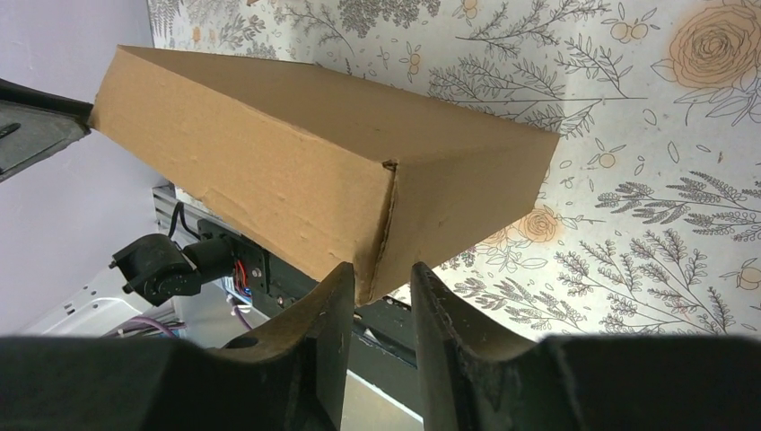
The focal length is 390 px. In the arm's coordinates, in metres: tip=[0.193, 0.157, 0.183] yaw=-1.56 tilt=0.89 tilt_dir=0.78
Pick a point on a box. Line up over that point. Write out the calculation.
Box: pixel (363, 174)
Spot straight below the gripper: (395, 261)
Offset right in the picture ≈ -0.006 m
Offset up in the picture ≈ 0.036 m
Picture right, in the arm's axes = (cos(yaw), sin(yaw)) = (cos(-1.56), sin(-1.56)) = (0.011, -1.000)
Picture up, in the arm's axes = (-sin(yaw), cos(yaw)) = (1.000, 0.011)
Move = offset right × picture right + offset up × picture up = -0.006 × (0.011, -1.000) + 0.036 × (1.000, 0.011) = (0.036, 0.006) m
Goal = tip + move = (0.193, 0.157) + (0.036, 0.006) = (0.229, 0.163) m
Length of the move = √(0.036² + 0.006²) = 0.036 m
Lined up before the move (within 0.02 m)? 0.036 ≥ 0.02, so no
